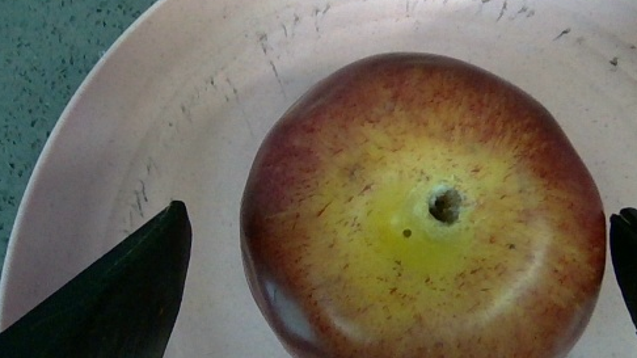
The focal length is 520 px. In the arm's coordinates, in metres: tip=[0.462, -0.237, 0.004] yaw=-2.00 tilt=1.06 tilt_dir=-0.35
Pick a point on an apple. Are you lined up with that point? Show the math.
Apple: at (422, 218)
Going straight down, the gripper lands at: (393, 224)
Error right in the picture ≈ 0.005 m
Error up in the picture ≈ -0.004 m
Picture right, in the arm's axes = (cos(yaw), sin(yaw)) = (cos(-2.00), sin(-2.00)) = (-0.416, -0.909)
Picture up, in the arm's axes = (-sin(yaw), cos(yaw)) = (0.909, -0.416)
Move = error right × picture right + error up × picture up = 0.005 × (-0.416, -0.909) + (-0.004) × (0.909, -0.416) = (-0.006, -0.003) m
Goal = tip + move = (0.462, -0.237) + (-0.006, -0.003) = (0.456, -0.240) m
Distance to move = √((-0.006)² + (-0.003)²) = 0.007 m
Lined up (within 0.02 m)? 0.007 < 0.02, so yes
